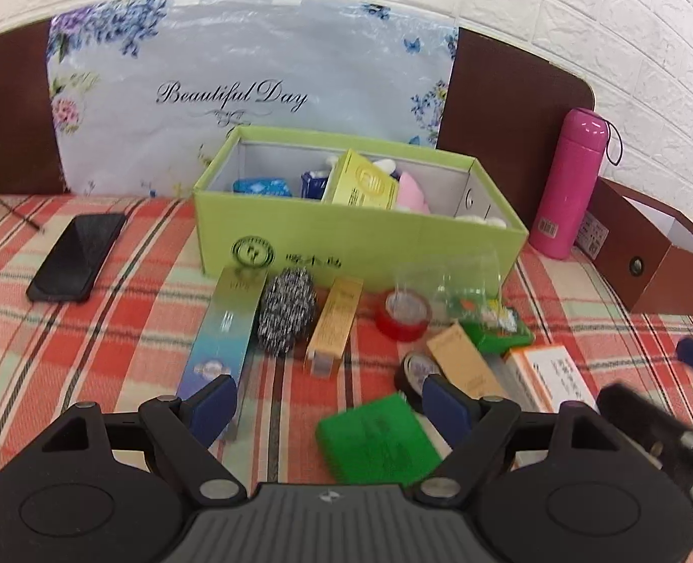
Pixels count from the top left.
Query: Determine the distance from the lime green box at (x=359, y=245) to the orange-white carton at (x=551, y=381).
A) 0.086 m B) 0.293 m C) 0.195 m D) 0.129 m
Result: C
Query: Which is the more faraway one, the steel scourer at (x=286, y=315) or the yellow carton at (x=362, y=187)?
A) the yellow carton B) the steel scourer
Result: A
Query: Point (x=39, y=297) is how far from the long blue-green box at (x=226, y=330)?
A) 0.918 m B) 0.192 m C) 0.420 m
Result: B
